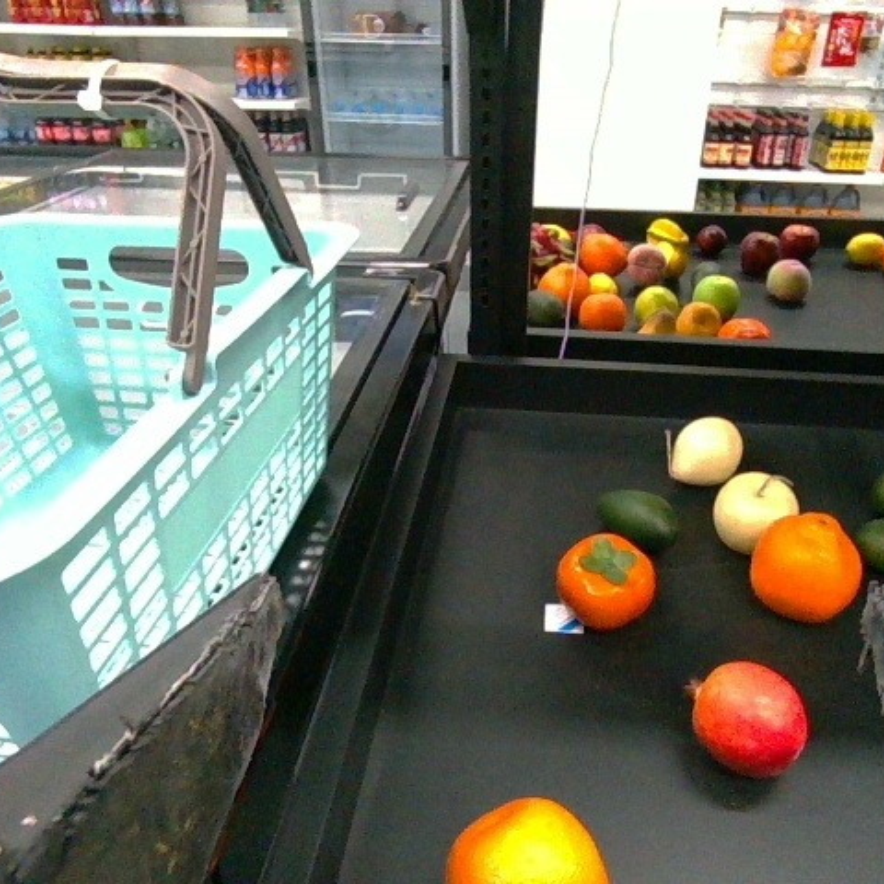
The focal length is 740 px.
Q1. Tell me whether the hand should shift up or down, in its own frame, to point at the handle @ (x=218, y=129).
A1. up

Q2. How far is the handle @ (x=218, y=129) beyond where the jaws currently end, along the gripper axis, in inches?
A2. 10.0 inches

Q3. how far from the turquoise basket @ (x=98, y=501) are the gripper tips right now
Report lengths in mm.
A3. 211 millimetres

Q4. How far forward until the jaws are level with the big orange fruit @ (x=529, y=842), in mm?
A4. 174 millimetres

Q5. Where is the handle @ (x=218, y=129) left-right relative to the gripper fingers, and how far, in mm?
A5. left 128 millimetres

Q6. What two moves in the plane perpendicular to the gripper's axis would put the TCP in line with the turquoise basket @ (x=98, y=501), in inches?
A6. left 5.8 inches, then down 2.8 inches

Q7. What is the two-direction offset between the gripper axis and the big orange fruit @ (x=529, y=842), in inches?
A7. right 0.2 inches, then down 13.3 inches

